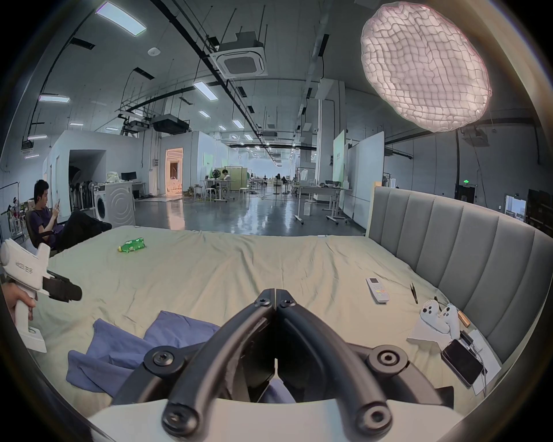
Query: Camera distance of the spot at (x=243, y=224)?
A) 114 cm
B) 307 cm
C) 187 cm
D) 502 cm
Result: B
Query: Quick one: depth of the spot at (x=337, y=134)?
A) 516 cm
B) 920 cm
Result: A
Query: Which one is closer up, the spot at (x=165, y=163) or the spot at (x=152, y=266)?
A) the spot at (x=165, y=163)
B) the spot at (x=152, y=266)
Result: B
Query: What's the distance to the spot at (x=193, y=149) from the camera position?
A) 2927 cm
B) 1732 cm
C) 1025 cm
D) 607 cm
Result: D
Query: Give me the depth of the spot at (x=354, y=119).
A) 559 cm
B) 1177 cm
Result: A
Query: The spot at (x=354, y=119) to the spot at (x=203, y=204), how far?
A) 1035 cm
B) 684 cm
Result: B
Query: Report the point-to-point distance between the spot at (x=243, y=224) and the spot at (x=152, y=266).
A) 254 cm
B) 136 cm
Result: A
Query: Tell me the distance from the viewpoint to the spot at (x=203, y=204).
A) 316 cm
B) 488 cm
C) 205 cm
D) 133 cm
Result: B
